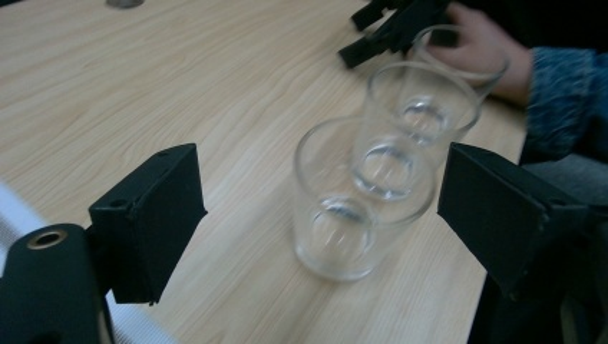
spatial distance the spot at pixel (x=215, y=154) to the spot at pixel (x=331, y=297) (cm) = 15.0
lens-to-spot at pixel (x=277, y=264) distance (cm) = 21.2
camera range to the spot at pixel (x=331, y=297) (cm) = 20.2
